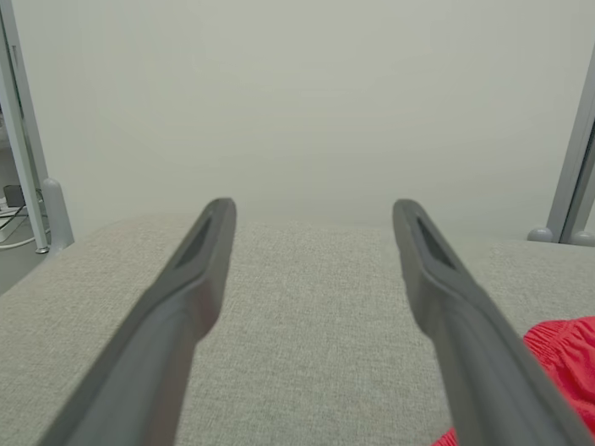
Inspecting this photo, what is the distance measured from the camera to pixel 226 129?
765 mm

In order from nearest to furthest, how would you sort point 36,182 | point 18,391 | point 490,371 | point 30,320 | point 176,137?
point 490,371, point 18,391, point 30,320, point 176,137, point 36,182

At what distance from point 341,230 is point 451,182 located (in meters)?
0.345

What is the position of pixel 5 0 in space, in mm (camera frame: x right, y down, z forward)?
(-546, -415, 752)

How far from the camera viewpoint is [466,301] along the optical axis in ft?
0.242

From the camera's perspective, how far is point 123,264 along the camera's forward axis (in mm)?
411

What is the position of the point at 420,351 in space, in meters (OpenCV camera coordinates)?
(0.085, 0.089, 0.290)

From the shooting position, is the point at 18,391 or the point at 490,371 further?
the point at 18,391

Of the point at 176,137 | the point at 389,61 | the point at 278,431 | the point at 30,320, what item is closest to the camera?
the point at 278,431

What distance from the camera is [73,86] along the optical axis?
31.51 inches

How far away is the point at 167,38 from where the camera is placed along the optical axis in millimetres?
710

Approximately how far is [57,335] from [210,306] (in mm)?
297

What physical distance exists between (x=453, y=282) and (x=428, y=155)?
662 millimetres

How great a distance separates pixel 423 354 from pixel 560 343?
86mm

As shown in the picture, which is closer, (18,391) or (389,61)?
(18,391)

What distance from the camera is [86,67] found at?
2.546 ft

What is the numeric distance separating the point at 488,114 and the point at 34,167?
1036 mm

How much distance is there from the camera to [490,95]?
24.61 inches

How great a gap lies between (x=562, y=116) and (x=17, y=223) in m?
1.510

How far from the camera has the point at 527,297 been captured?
33.5cm

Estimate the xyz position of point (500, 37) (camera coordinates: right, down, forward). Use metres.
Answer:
(0.309, -0.282, 0.582)

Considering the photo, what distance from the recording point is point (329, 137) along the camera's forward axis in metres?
0.725

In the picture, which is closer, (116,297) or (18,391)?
(18,391)
